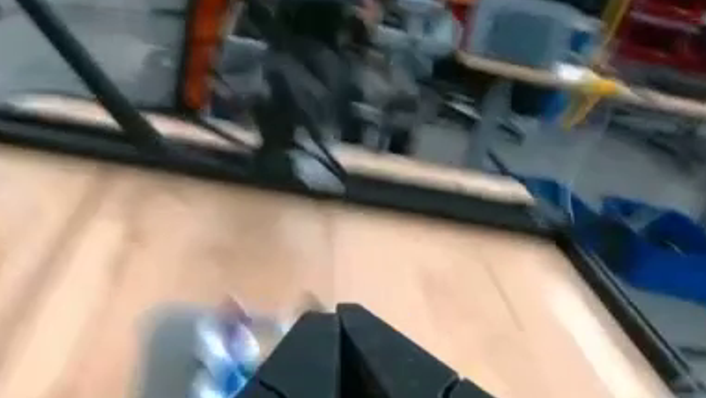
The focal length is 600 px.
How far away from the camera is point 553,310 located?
2.074 feet

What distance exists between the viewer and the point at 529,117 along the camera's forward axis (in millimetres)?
3506

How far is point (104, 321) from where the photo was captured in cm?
44.1

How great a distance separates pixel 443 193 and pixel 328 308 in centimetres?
31.7

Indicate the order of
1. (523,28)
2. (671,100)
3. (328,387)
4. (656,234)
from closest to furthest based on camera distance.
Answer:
(328,387) → (523,28) → (671,100) → (656,234)

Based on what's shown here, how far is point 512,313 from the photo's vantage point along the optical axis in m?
0.608

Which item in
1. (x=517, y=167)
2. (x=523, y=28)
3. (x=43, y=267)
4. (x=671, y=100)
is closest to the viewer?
(x=43, y=267)

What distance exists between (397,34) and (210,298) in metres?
1.819

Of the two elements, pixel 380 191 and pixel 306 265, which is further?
pixel 380 191

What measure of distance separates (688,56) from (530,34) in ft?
6.632

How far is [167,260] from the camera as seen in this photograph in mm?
536

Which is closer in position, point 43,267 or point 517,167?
point 43,267

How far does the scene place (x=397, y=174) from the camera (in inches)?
32.13

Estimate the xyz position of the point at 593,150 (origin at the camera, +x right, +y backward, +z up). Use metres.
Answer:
(1.405, -3.789, 0.279)

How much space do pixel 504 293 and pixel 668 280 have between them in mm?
2202

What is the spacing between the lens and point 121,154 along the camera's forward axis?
67.1 cm

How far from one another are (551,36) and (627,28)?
1.835 meters

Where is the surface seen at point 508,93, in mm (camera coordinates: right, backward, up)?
(613, -2543, 421)

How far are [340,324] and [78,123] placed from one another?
70.5cm

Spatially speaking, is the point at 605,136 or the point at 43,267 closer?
the point at 43,267

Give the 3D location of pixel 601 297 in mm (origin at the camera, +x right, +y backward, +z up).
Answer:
(263, -682, -106)

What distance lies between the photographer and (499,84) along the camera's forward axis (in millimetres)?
2530

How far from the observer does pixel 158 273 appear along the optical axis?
514mm
